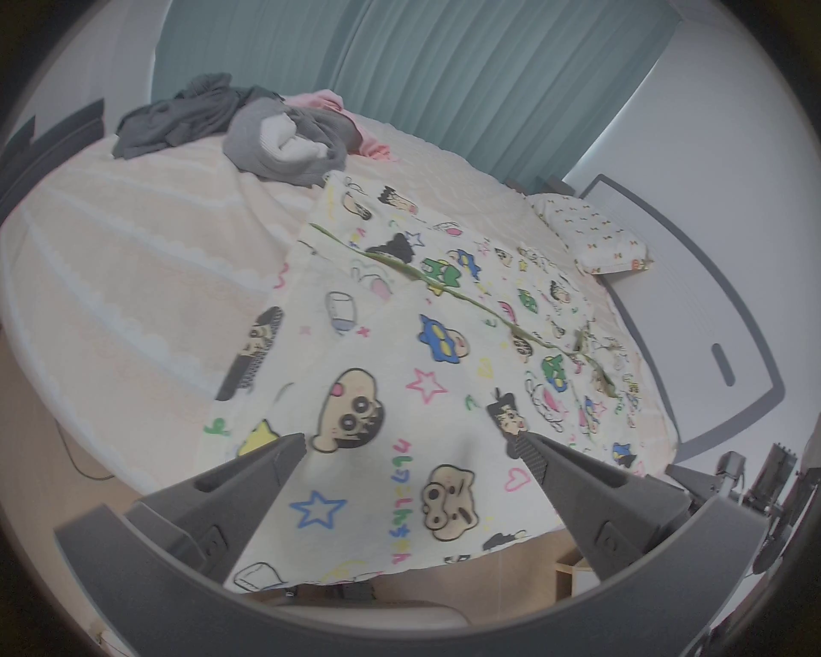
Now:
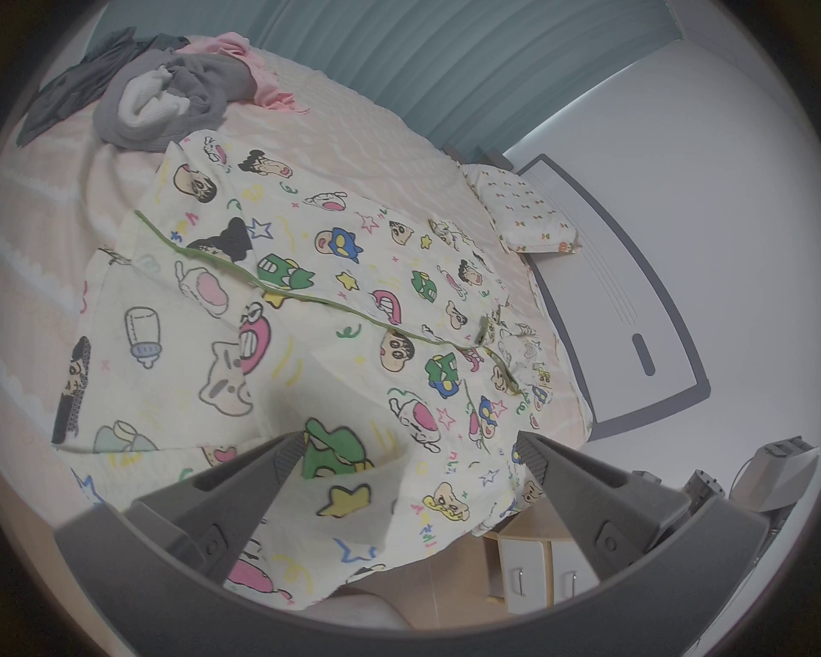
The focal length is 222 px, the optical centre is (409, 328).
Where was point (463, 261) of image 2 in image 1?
[553, 281]
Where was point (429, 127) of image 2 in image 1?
[490, 164]
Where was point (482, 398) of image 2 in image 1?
[586, 398]
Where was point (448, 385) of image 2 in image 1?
[559, 382]
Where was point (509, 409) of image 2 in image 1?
[609, 410]
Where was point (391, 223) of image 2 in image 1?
[496, 250]
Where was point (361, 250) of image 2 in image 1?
[479, 269]
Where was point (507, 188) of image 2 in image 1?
[574, 213]
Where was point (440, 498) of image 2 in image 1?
hidden
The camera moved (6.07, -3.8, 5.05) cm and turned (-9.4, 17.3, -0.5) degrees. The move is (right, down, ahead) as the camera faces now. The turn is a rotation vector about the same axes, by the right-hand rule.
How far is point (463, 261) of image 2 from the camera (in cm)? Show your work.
Match in image 1: (553, 281)
Lens distortion: too large to triangulate
Estimated depth ≈ 38.0 cm
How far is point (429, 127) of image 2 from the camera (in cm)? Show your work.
Match in image 1: (490, 164)
Lens distortion: too large to triangulate
Estimated depth ≈ 109.2 cm
